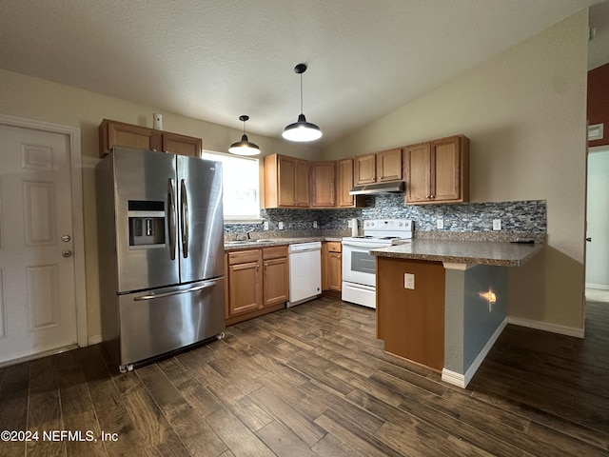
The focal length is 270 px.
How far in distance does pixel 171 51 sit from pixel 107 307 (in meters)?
2.38

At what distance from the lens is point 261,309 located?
3488 millimetres

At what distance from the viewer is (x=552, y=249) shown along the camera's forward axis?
2889mm

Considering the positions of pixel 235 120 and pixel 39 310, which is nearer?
pixel 39 310

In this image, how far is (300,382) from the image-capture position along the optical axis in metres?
2.04

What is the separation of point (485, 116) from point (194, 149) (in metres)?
3.43

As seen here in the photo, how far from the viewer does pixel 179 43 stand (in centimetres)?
225

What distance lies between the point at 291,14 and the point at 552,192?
3114 millimetres

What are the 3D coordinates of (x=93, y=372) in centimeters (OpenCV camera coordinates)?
(-174, 119, 223)

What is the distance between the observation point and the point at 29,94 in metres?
2.40

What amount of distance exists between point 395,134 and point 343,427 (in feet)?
12.2

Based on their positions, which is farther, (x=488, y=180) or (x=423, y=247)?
(x=488, y=180)

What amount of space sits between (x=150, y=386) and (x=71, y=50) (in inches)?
107

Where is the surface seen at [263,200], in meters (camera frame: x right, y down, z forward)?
(-0.65, -0.44, 4.24)

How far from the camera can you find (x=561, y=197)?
2.81m

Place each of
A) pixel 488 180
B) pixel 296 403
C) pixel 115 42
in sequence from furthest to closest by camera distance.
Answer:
1. pixel 488 180
2. pixel 115 42
3. pixel 296 403

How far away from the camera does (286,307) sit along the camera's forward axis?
377 cm

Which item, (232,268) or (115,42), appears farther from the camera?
(232,268)

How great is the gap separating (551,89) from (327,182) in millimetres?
2838

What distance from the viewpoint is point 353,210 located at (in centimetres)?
464

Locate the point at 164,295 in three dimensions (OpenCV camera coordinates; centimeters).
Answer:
(-124, 59, 240)

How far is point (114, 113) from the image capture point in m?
2.81

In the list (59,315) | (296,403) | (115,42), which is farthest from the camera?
(59,315)
